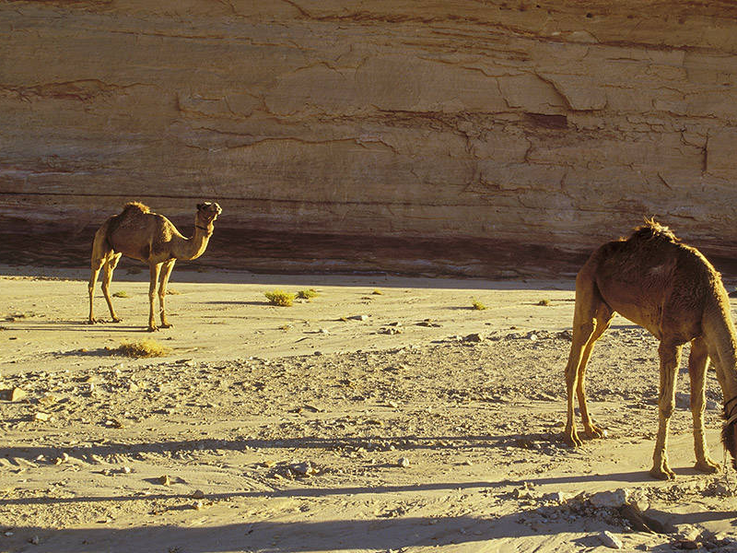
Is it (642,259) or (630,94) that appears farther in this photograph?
(630,94)

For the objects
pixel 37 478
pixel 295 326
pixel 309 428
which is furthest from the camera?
pixel 295 326

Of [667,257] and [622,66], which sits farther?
[622,66]

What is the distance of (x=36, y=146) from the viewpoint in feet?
67.1

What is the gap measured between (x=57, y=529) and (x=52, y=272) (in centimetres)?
1541

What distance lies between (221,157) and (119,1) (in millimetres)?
5255

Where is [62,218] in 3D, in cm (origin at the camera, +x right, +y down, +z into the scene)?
(-830, -156, 2038)

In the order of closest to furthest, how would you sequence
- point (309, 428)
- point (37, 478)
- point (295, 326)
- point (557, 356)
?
point (37, 478) < point (309, 428) < point (557, 356) < point (295, 326)

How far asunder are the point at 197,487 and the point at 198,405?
202 centimetres

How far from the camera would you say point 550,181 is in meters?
21.8

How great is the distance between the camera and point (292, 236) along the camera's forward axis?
2092cm

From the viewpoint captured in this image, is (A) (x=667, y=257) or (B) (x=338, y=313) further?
(B) (x=338, y=313)

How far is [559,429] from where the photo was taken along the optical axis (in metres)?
6.95

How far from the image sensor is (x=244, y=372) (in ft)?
28.3

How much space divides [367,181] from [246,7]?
6.02 m

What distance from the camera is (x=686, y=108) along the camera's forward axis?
22025 millimetres

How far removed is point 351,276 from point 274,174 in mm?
3779

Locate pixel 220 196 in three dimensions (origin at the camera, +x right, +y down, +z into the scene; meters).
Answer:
(-4.12, -2.23, 20.78)

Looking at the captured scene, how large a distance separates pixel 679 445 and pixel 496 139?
1617 centimetres

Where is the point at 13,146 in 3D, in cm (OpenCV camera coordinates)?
(-962, -354, 2044)

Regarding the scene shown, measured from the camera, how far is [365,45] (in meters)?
21.3

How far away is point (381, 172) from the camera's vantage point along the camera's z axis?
837 inches

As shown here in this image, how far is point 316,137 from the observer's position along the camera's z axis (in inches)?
831
